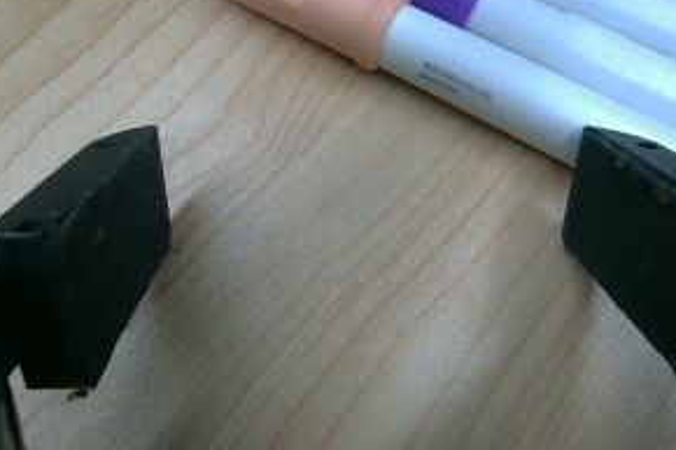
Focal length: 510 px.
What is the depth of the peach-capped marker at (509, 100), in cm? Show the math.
Real size ≈ 1.5 cm
Edge pixels: (497, 128), (529, 60)
Apparent size = √((529 - 497)² + (128 - 60)²) = 75 px
Distance from the camera = focal length · real size / apparent size = 510 · 1.5 / 75 = 10.2 cm
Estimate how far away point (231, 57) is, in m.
0.118
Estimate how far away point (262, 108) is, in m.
0.113
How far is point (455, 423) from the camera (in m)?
0.087
